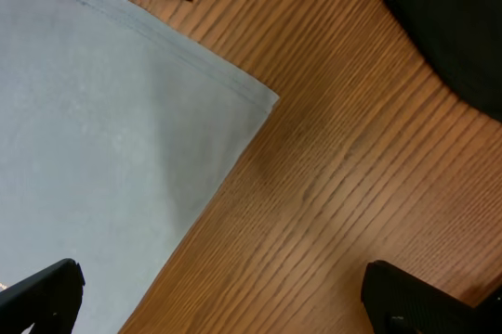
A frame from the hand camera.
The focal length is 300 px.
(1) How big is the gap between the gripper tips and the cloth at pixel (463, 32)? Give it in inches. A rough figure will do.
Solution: 9
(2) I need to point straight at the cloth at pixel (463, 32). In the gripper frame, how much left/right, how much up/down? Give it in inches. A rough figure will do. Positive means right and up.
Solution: [7, 3]
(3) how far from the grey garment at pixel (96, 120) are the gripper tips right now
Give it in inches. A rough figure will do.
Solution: 7
